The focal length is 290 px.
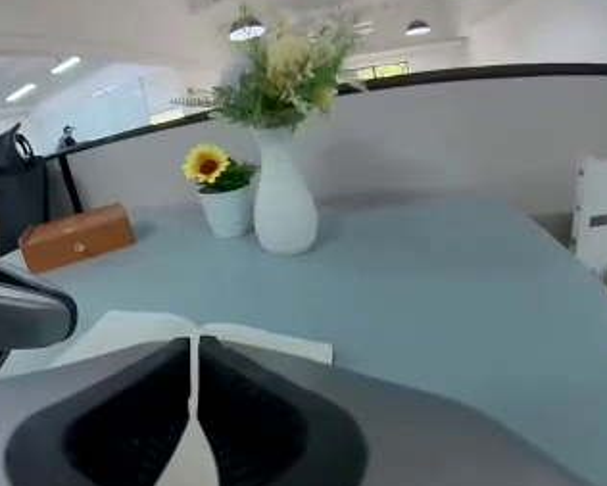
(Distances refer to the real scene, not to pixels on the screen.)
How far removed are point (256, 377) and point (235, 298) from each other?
31.1 centimetres

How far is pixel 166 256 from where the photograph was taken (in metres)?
0.499

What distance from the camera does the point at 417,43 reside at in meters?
4.925

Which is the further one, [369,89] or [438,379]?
[369,89]

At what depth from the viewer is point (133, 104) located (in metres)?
4.328

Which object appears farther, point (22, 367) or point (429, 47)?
point (429, 47)

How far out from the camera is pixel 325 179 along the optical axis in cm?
69.9

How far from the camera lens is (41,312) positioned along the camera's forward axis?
0.099 meters

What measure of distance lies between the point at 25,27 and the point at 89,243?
10.158 ft

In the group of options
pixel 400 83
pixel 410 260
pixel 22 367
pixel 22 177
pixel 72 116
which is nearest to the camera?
pixel 22 367

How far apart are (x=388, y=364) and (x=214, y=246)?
0.364m

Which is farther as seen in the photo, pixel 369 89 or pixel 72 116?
pixel 72 116

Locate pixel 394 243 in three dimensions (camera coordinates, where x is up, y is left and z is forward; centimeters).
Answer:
(-0.2, -14.5, 48.3)

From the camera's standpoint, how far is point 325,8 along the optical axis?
480.8 centimetres

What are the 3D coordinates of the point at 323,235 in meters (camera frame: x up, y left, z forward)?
(0.013, -0.036, 0.535)

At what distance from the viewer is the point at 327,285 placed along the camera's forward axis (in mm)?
398

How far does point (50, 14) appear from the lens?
5.406ft

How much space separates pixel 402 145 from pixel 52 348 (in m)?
0.739

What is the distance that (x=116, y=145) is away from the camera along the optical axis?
28.32 inches

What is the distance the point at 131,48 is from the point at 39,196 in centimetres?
368.8

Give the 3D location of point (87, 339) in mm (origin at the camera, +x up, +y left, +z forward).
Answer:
(-132, 253, 288)

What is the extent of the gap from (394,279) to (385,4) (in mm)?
6293

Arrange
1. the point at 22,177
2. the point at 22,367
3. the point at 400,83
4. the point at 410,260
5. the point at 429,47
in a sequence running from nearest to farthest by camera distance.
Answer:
1. the point at 22,367
2. the point at 410,260
3. the point at 400,83
4. the point at 22,177
5. the point at 429,47
